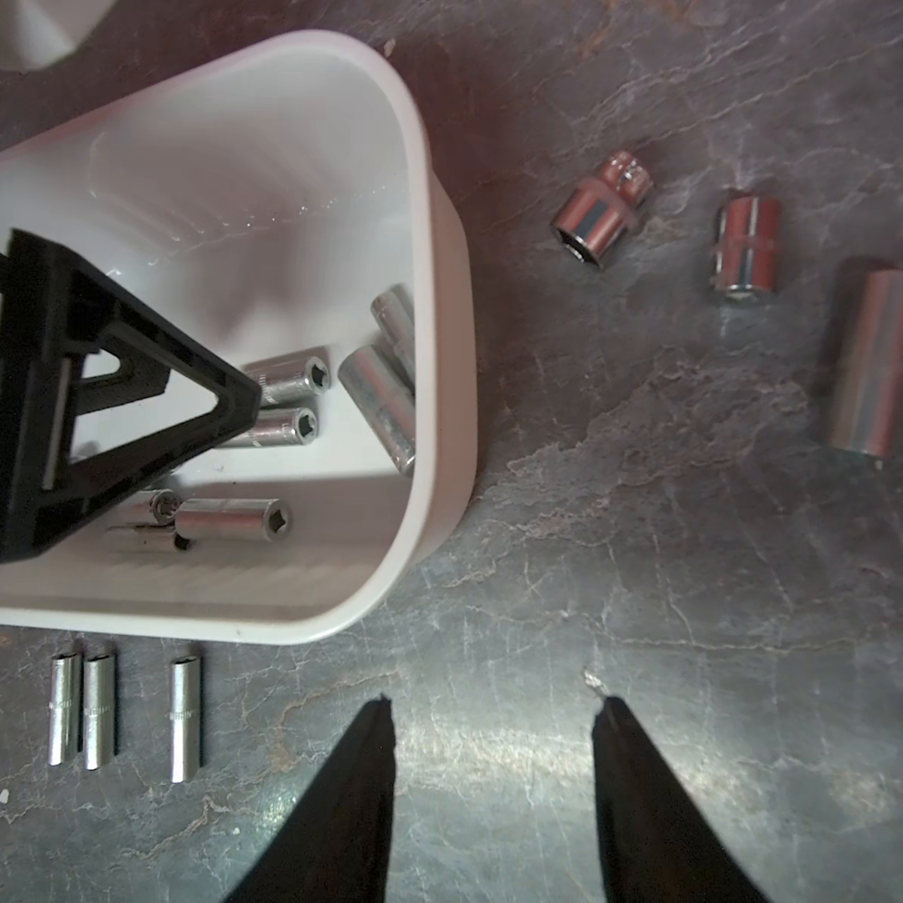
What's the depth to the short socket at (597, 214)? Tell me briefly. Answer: Estimated at 16.0 centimetres.
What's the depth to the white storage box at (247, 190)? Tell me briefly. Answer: Estimated at 20.7 centimetres.
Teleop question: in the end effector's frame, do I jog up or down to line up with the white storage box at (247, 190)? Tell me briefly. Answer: Shift up.
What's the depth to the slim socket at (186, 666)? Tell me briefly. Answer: Estimated at 22.6 centimetres.
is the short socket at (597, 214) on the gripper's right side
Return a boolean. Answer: True
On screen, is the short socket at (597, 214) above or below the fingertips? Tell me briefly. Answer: In the image, the short socket at (597, 214) is above the fingertips.
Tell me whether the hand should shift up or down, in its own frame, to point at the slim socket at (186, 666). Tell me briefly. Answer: Go down.
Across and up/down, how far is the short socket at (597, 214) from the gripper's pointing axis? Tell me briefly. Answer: Move 3.4 centimetres to the right and 7.7 centimetres up.
